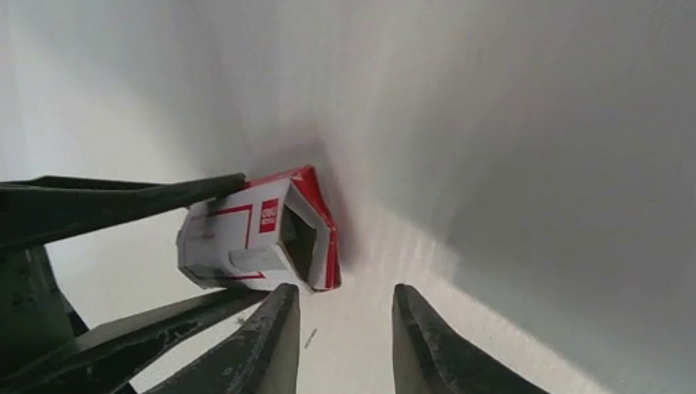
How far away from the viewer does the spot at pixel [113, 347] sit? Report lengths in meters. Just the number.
0.170
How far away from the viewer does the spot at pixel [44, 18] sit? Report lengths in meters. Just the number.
0.326
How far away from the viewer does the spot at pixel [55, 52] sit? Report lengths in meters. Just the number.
0.325
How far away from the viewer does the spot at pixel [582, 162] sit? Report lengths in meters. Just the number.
0.118
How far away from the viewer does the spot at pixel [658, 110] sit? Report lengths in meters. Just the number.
0.105
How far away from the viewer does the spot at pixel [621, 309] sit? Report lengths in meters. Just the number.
0.118
